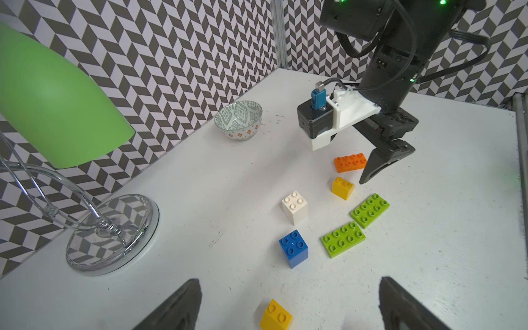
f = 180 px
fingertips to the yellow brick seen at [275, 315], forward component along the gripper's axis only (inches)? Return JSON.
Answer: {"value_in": 2.6}
